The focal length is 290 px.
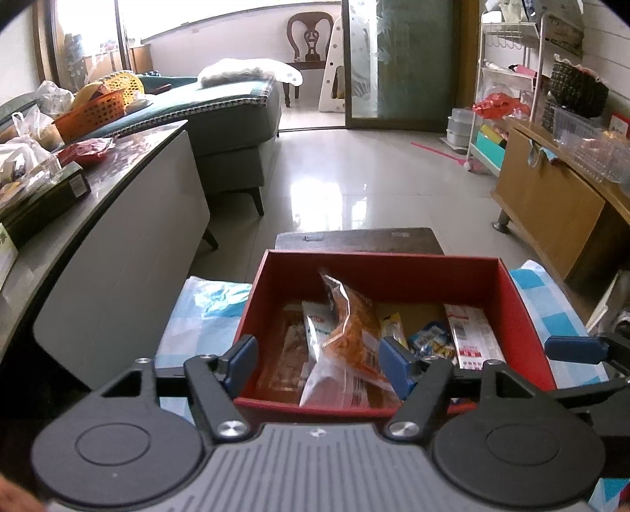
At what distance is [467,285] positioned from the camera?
1.067 ft

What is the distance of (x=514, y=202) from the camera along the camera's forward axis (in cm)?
71.3

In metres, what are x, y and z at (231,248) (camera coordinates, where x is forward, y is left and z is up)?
(0.861, 0.262, 0.077)

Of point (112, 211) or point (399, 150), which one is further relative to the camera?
point (399, 150)

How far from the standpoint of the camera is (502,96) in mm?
827

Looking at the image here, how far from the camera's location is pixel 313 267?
330mm

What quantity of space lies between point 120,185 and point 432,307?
0.487 metres

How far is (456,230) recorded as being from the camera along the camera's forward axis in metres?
0.892

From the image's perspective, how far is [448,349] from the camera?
27.8 cm

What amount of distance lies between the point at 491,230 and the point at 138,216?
1.019 m

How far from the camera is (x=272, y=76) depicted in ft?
3.243

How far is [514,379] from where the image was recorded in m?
0.073

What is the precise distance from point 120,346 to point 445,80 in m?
2.021

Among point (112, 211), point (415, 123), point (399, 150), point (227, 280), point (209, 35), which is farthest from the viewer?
point (209, 35)

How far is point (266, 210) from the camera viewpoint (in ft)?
3.319

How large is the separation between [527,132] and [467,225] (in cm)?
39.9

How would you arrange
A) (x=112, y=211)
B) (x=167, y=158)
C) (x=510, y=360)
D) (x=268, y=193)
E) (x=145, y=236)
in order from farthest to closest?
(x=268, y=193) > (x=167, y=158) > (x=145, y=236) > (x=112, y=211) > (x=510, y=360)

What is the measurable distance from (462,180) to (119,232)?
126.9cm

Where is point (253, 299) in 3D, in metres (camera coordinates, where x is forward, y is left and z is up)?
(0.279, 0.062, -0.025)

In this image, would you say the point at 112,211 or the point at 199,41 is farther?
the point at 199,41

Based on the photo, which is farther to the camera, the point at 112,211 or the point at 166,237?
the point at 166,237

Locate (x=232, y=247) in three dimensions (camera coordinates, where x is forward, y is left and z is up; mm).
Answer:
(861, 257, 78)

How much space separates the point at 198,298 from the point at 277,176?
0.953 metres
